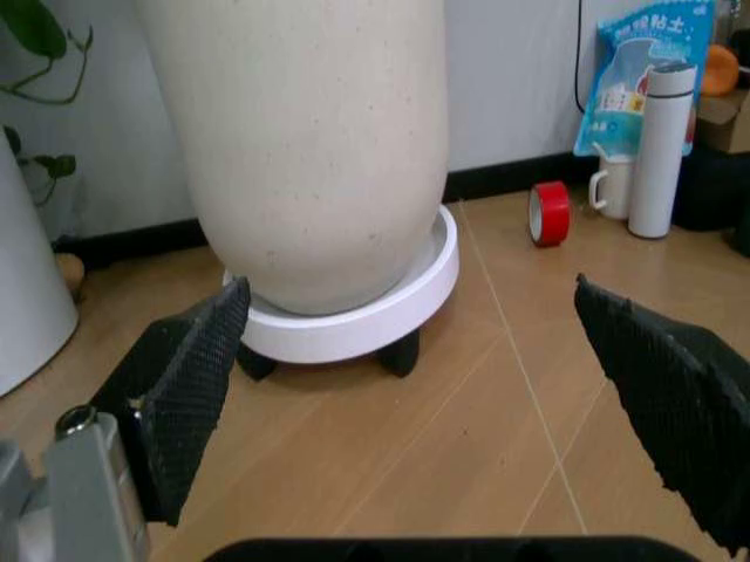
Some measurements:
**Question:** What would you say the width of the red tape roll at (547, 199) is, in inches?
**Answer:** 2.9 in

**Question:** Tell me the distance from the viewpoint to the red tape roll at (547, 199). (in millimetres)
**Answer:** 715 mm

